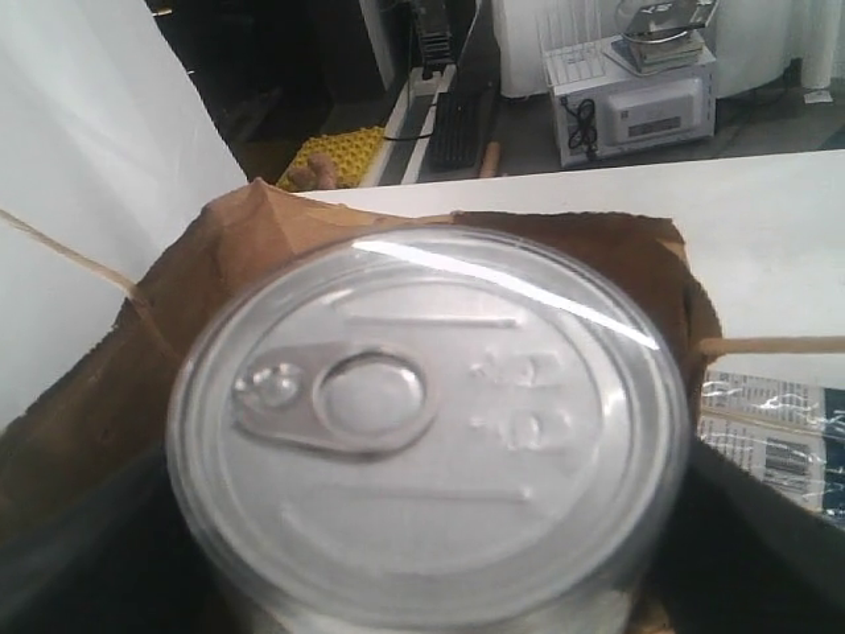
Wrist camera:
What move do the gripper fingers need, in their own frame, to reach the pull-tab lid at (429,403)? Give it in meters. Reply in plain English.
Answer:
The arm brings its fingertips to the pull-tab lid at (429,403) by translating the gripper 0.000 m left, 0.026 m up and 0.023 m back.
